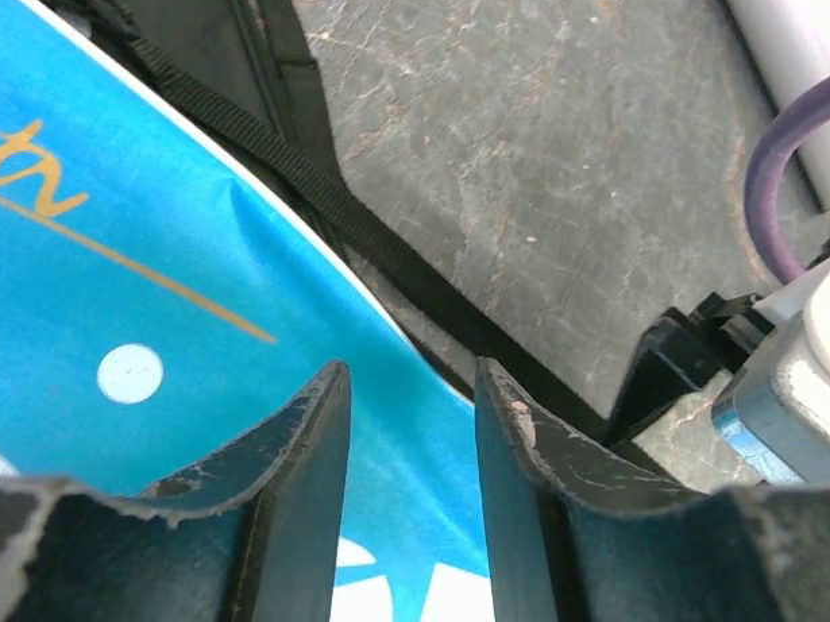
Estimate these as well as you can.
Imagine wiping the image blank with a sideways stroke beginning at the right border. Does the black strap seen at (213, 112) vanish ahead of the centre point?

No.

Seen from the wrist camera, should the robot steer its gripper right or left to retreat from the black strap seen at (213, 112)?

Right.

